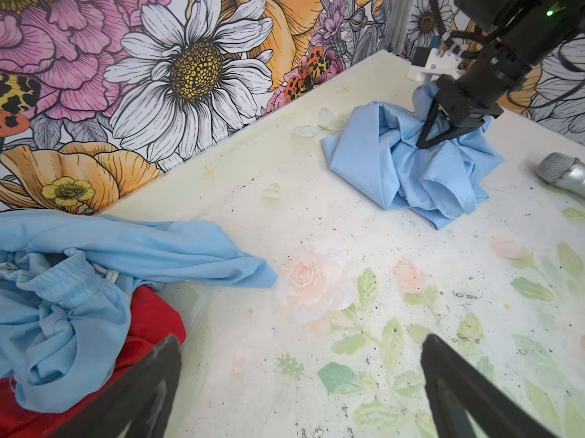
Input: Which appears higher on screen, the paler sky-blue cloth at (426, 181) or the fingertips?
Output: The paler sky-blue cloth at (426, 181).
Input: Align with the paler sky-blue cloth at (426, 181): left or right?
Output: Right.
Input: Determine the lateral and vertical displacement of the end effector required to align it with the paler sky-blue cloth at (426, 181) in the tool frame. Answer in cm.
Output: Right: 19.0 cm / down: 4.0 cm.
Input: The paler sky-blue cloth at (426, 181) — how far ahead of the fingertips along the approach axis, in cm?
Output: 28.6 cm.
